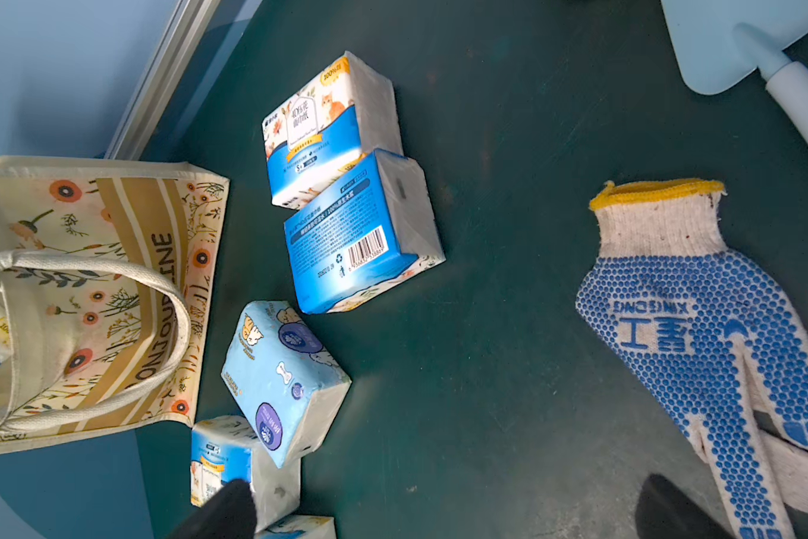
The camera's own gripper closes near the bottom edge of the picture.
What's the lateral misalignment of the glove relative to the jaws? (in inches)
right by 6.3 in

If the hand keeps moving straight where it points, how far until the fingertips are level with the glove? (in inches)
5.1 in

